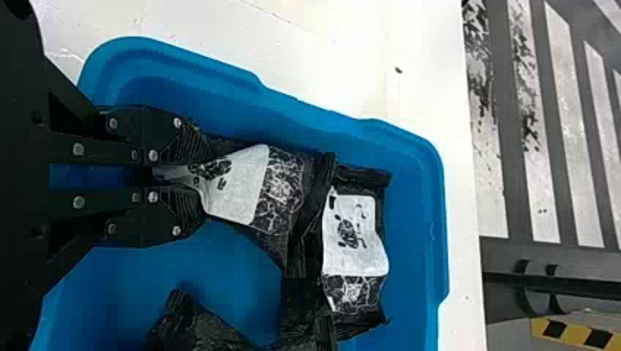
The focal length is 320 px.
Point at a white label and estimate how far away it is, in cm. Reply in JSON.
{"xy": [355, 252], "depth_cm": 22.0}
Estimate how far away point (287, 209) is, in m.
0.19
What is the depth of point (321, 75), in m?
0.29
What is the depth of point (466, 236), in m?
0.37
